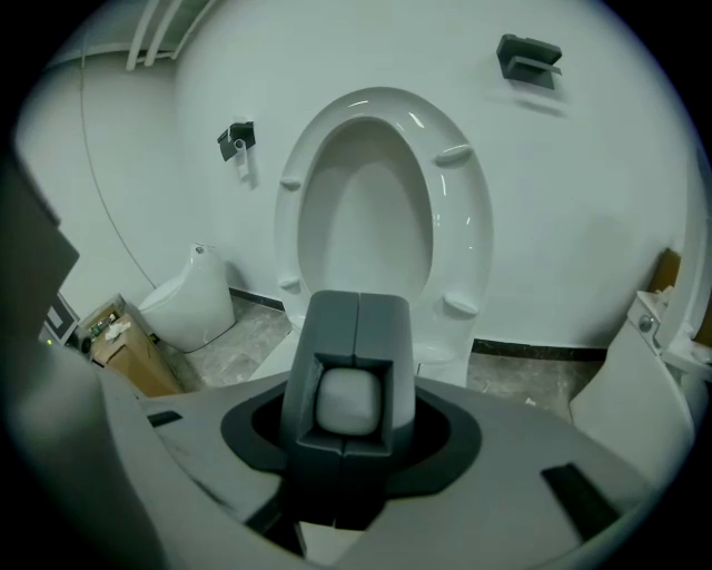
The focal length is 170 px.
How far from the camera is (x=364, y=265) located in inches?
11.54

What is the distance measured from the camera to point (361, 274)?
299mm

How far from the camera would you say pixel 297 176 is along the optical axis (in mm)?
248

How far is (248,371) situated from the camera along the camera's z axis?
0.72m

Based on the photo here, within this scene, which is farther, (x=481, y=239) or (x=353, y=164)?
(x=353, y=164)

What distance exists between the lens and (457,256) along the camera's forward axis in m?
0.18

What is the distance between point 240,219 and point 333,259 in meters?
0.89

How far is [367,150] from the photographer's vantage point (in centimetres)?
22.0

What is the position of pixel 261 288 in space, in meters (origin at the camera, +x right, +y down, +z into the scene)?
(-0.651, 0.030, 1.100)

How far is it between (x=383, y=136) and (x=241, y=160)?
783 millimetres

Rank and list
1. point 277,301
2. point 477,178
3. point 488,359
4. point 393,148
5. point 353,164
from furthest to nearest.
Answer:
point 277,301 > point 488,359 > point 353,164 > point 393,148 > point 477,178

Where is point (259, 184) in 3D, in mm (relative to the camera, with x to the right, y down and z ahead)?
(-452, -482, 673)

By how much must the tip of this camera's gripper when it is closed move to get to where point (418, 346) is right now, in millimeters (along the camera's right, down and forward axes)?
(109, 45, 140)

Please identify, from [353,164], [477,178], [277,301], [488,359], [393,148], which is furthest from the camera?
[277,301]

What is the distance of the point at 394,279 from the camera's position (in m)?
0.27

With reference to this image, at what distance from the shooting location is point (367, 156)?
0.746 ft

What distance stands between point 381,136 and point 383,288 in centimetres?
23.7

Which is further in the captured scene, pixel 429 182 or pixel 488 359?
pixel 488 359

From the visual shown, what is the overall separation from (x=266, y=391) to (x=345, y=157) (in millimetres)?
307

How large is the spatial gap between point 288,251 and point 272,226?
0.61 metres

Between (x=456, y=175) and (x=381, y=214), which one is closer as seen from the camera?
(x=456, y=175)

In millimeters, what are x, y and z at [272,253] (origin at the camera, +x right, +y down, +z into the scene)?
(-457, -175, 873)

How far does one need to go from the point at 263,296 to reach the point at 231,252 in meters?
0.40

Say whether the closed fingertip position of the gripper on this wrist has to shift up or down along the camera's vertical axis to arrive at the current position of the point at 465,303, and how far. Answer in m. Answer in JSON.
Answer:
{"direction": "up", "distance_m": 0.030}

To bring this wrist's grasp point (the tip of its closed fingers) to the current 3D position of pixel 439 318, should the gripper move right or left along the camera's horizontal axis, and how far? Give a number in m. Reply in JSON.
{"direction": "right", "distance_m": 0.127}

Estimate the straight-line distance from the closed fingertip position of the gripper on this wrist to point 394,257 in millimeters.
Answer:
199

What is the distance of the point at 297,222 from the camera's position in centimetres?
25.8
